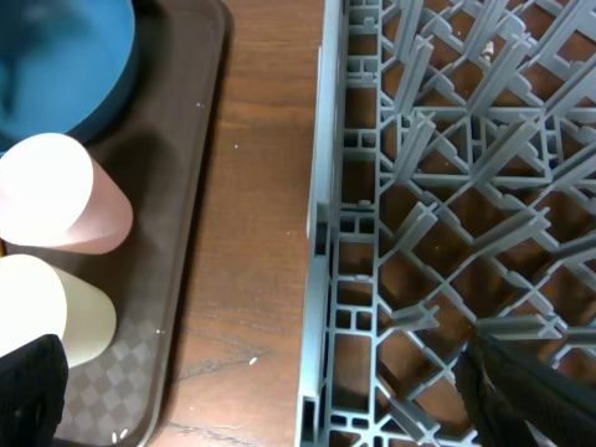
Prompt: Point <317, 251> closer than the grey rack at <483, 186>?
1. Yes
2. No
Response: 1

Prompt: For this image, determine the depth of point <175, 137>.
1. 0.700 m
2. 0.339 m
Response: 2

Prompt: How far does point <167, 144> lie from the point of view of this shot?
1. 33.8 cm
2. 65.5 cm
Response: 1

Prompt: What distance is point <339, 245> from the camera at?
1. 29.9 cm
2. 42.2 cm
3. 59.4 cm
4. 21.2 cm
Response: 1

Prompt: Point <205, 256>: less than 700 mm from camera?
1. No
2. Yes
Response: 2

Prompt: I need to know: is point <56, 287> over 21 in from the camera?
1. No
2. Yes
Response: 1

